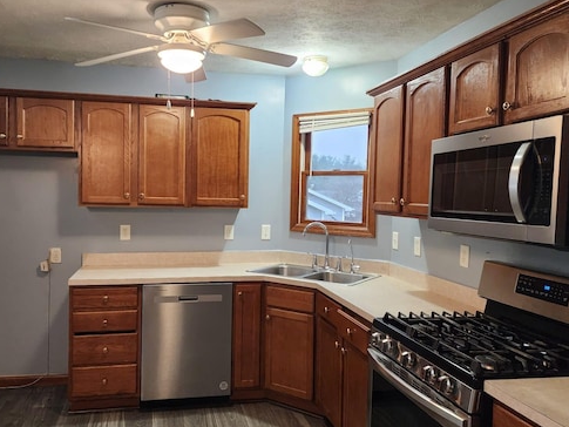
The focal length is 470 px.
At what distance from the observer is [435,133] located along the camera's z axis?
8.22 ft

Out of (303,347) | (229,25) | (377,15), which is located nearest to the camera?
(229,25)

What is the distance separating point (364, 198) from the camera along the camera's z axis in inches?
145

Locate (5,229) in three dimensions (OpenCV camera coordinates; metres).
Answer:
(-2.13, 0.12, 3.44)

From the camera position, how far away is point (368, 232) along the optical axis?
11.9 feet

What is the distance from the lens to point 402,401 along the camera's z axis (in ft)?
6.40

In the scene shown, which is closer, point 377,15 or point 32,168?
point 377,15

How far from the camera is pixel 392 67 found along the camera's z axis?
3.54 m

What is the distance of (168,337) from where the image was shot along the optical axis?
123 inches

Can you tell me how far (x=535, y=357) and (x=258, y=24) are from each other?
2.20 meters

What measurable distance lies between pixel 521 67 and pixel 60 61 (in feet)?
10.3

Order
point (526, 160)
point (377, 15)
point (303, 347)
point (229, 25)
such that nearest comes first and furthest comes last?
point (526, 160)
point (229, 25)
point (377, 15)
point (303, 347)

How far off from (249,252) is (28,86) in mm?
2150

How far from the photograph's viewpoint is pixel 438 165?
7.77ft

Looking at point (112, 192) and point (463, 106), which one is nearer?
point (463, 106)

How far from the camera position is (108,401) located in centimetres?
310

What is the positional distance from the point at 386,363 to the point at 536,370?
0.60 m

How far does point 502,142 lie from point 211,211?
2434 mm

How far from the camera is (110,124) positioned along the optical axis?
3.33 meters

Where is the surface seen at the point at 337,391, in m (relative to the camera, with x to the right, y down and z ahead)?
(0.31, 1.04, 2.78)

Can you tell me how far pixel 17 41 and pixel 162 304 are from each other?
2019mm

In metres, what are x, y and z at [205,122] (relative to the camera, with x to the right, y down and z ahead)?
(-0.60, -0.68, 3.53)

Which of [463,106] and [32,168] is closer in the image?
[463,106]
